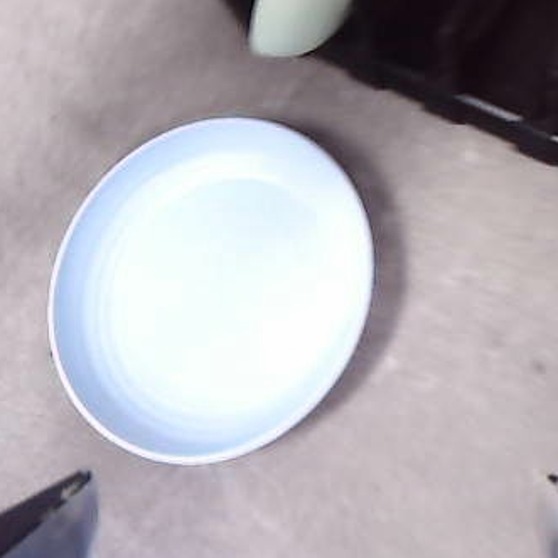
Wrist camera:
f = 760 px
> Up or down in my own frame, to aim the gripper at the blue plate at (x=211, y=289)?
down
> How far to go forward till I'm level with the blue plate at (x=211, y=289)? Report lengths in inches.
12.2
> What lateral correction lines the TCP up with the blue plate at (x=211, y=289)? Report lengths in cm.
6.8 to the left
